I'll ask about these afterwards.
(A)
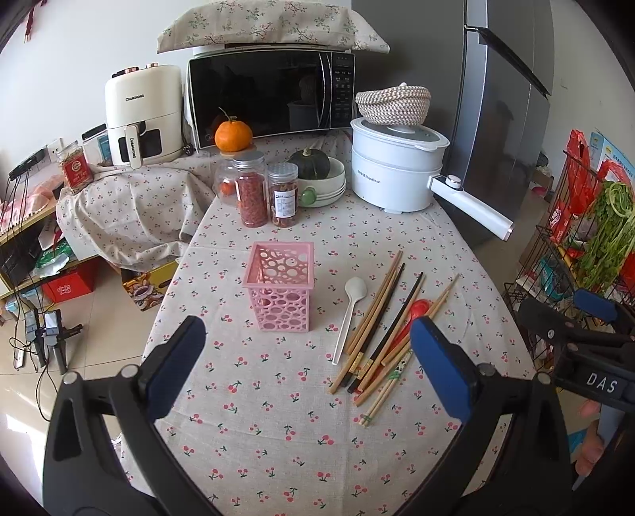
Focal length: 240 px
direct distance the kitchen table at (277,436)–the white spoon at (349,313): 20 cm
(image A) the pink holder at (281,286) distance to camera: 25 cm
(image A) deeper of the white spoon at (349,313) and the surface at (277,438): The white spoon at (349,313)
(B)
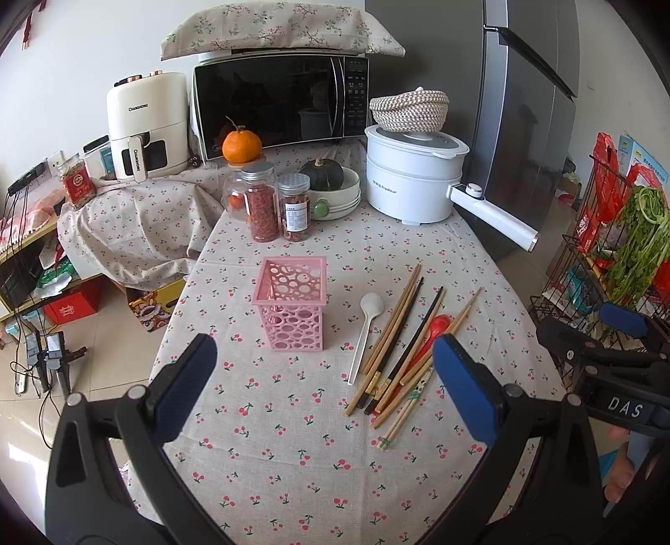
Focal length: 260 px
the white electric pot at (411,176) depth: 46 cm
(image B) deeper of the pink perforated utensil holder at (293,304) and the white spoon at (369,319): The white spoon
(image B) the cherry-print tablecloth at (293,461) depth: 21 cm
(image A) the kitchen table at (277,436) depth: 21 cm
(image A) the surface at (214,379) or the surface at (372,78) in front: The surface at (214,379)
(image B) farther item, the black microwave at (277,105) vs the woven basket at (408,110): The black microwave
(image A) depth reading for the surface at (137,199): 53 cm
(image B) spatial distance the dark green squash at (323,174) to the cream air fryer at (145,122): 47 cm
